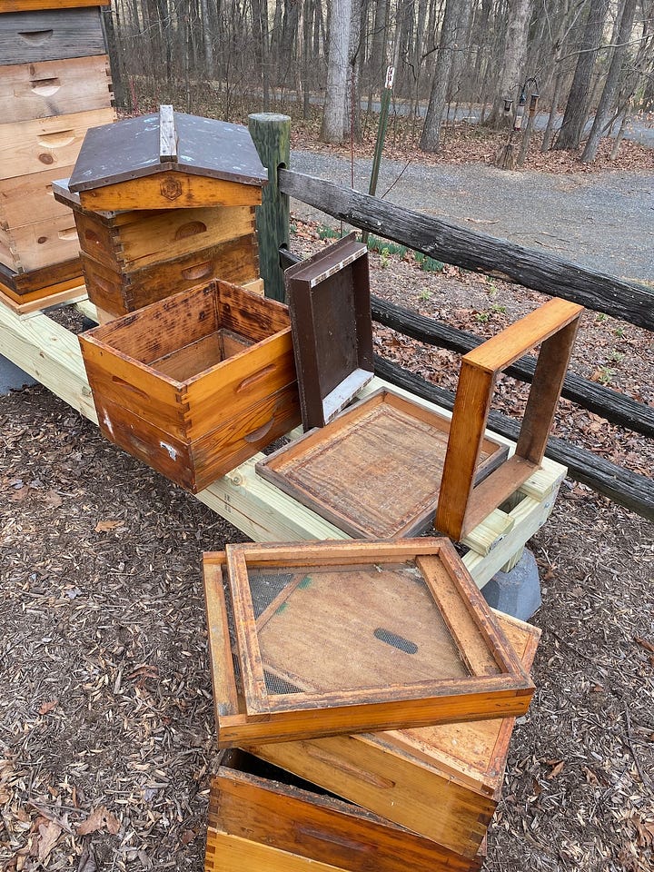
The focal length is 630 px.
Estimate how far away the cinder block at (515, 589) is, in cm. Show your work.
Edge pixels: (488, 605), (536, 562)
Physical size ≈ 29.1 cm
Size in pixels = sqrt((536 - 488)^2 + (605 - 562)^2) = 64 px
Distance = focal length * physical size / size in pixels = 630 * 29.1 / 64 = 286.5 cm
